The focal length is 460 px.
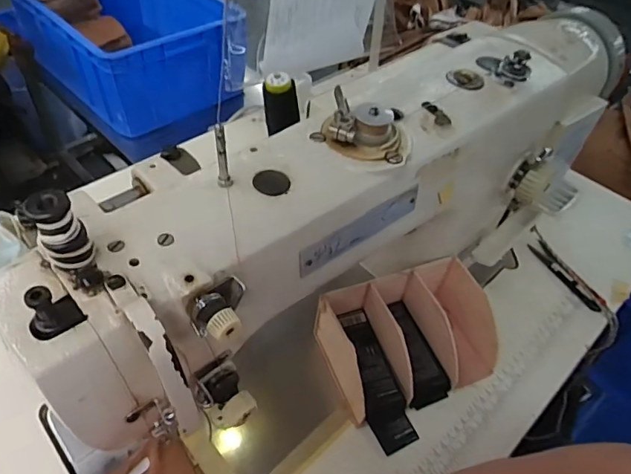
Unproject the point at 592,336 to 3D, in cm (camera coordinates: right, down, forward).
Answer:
(29.1, 10.5, 48.6)

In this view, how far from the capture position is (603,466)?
33.8 centimetres

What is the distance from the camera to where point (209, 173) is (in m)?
0.269

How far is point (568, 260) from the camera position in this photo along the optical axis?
54.4 cm

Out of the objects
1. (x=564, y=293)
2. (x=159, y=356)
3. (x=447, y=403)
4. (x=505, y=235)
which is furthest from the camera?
(x=564, y=293)

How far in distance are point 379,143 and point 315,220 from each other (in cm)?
7.2

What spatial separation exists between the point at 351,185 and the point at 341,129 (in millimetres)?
38

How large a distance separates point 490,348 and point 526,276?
14.1 centimetres

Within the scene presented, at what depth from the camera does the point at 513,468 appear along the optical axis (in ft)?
1.150

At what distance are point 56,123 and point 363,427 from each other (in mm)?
1692

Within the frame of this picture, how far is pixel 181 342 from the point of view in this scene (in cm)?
23.2

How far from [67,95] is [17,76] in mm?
457

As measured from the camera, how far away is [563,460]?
348 millimetres

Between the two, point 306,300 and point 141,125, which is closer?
point 306,300

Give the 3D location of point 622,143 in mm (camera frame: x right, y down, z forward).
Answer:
(562, -173, 854)

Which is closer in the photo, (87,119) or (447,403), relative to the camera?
(447,403)

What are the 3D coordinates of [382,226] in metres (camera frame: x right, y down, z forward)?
(0.044, -0.007, 0.305)

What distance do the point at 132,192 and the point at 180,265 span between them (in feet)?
0.272

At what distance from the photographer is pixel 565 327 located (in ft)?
1.634

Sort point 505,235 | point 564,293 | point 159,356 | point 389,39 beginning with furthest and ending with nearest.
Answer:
point 389,39 → point 564,293 → point 505,235 → point 159,356

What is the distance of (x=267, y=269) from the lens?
248 mm

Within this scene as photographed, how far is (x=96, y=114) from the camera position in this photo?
1149mm

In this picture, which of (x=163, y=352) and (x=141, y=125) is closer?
(x=163, y=352)
